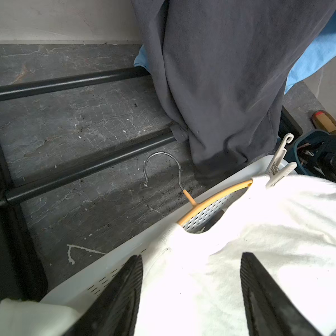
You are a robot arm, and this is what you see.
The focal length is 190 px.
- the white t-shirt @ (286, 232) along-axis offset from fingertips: 11.4 cm
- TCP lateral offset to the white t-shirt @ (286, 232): right by 12.2 cm
